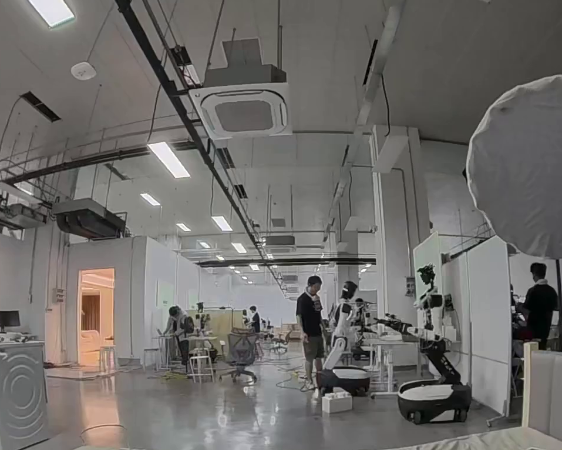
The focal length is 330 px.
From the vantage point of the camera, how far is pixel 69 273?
712.8cm

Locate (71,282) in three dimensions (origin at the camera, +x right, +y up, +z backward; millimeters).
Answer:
(-5049, -1088, -7033)

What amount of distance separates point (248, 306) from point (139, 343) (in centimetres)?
262.3

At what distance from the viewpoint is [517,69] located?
457.8 cm

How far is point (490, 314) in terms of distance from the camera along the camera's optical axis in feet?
9.348

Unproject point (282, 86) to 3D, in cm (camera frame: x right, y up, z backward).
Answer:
(-0.3, 144.8, -334.4)

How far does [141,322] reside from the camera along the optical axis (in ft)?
22.218

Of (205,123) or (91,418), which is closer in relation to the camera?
(91,418)

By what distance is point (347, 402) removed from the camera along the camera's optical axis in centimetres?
325.1

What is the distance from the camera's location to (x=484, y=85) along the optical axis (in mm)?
5210

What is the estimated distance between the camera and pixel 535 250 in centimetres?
126.5

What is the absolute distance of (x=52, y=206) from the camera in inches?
255.30

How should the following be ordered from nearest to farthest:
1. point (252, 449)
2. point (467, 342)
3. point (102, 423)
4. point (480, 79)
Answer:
point (252, 449), point (102, 423), point (467, 342), point (480, 79)

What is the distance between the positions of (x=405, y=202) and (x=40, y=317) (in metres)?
8.268

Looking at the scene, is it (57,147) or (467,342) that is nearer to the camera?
(467,342)

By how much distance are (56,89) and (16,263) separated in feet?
13.322

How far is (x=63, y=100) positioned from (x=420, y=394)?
758.0cm

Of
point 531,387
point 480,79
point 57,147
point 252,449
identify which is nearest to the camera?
point 531,387

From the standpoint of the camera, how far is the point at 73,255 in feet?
23.980

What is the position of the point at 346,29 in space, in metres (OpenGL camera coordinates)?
(0.935, 3.119, -4.715)

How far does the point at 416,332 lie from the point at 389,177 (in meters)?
4.554

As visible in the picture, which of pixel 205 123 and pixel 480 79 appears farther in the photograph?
pixel 480 79

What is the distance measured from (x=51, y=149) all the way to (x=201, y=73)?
4290mm
